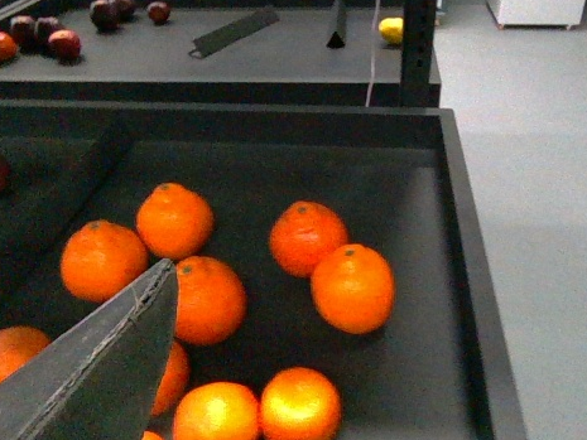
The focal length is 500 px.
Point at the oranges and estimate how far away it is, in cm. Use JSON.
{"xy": [352, 286], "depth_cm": 53.1}
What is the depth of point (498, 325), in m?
0.507
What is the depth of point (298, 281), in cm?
64.5
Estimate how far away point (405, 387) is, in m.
0.516
